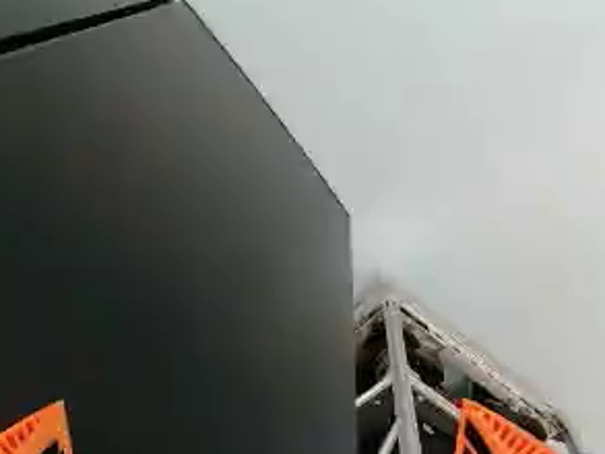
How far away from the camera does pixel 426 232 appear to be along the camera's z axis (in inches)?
38.27

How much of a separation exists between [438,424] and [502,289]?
1.221 ft

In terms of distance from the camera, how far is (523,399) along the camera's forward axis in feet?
3.402

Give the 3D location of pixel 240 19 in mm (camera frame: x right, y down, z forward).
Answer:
(-100, -322, 834)

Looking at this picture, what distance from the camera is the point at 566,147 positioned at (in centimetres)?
89.0

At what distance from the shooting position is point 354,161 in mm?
925

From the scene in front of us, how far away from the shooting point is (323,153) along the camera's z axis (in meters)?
0.923

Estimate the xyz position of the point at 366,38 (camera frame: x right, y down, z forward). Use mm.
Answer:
(97, -288, 837)

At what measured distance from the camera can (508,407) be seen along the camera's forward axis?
1032mm

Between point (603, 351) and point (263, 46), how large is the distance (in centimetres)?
91.3

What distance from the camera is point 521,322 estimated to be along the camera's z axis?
1.042 metres

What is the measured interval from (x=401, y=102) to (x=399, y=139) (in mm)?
61

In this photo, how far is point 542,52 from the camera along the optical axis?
2.731ft

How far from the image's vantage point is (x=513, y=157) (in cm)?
90.4

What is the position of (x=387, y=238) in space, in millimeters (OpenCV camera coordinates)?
(163, 28, 983)
